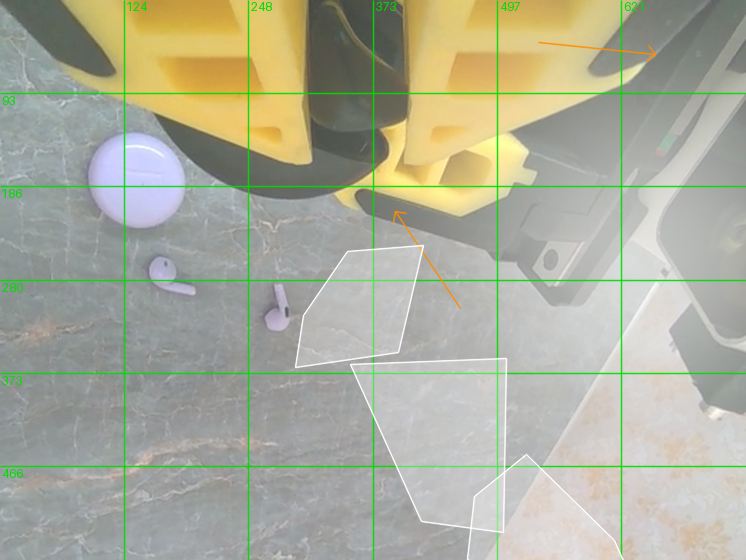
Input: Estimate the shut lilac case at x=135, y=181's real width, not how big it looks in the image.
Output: 49 mm
